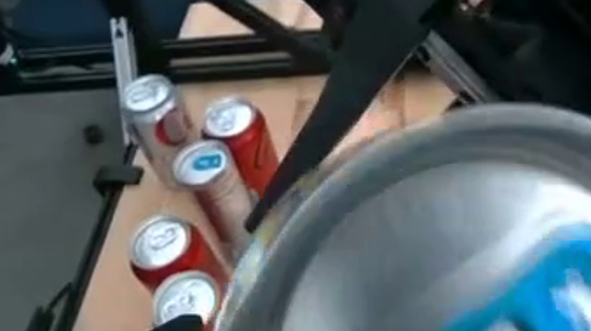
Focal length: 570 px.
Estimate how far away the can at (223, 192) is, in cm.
50.9
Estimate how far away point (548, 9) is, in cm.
15.7
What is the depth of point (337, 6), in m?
0.173
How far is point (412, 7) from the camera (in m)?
0.155
